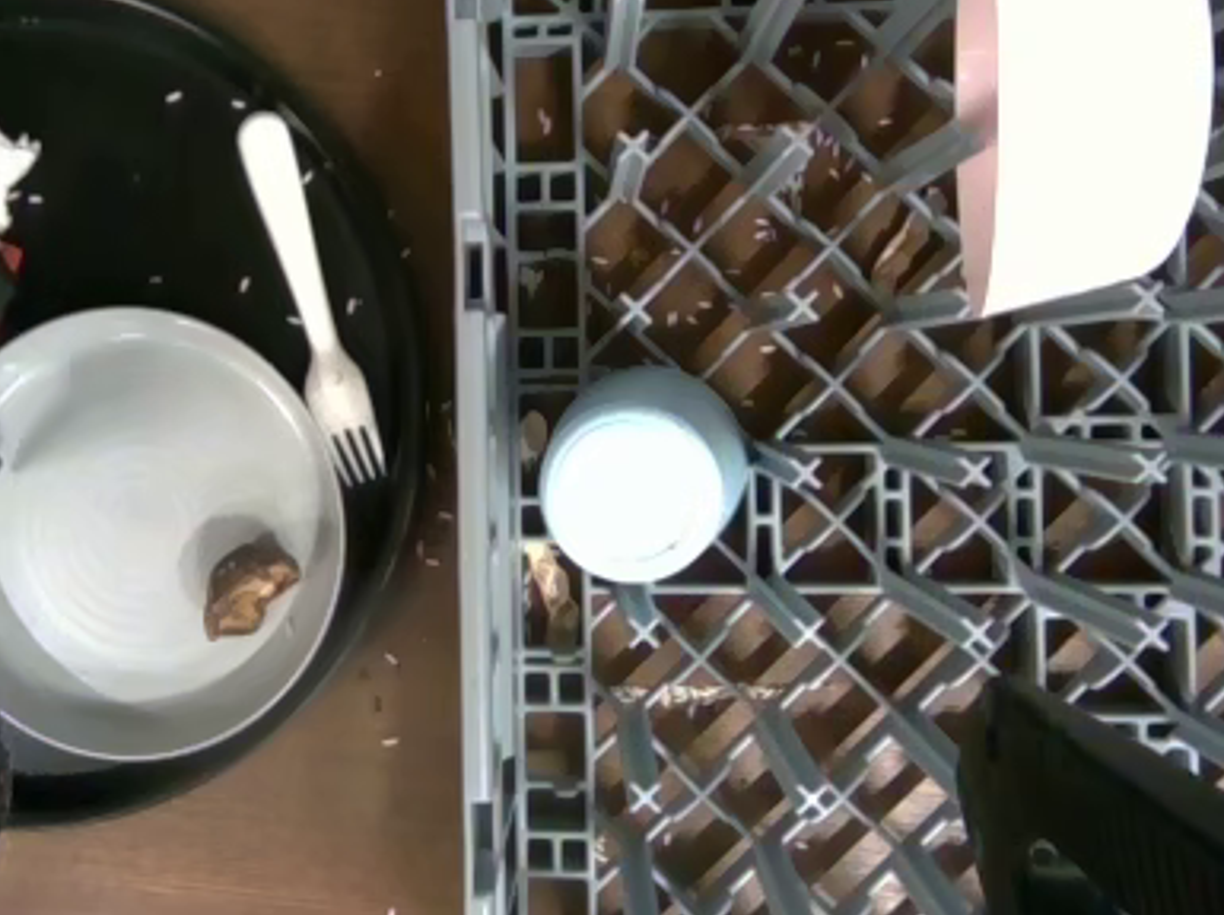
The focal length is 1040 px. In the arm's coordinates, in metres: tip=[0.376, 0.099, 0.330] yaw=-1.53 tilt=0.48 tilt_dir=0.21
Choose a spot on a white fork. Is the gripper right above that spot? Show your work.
White fork: pixel (338, 395)
Where the gripper would land: (537, 489)
Offset right in the image ~ -0.083 m
Offset up in the image ~ 0.029 m
Image right, in the arm's axes = (cos(yaw), sin(yaw)) = (cos(-1.53), sin(-1.53)) = (0.041, -0.999)
Image up, in the arm's axes = (-sin(yaw), cos(yaw)) = (0.999, 0.041)
Move = offset right * image right + offset up * image up = -0.083 * (0.041, -0.999) + 0.029 * (0.999, 0.041) = (0.026, 0.084) m
Goal = tip + move = (0.376, 0.099) + (0.026, 0.084) = (0.402, 0.183) m
Length of the move = sqrt(0.026**2 + 0.084**2) = 0.088 m
Lined up (within 0.02 m)? 0.088 >= 0.02, so no
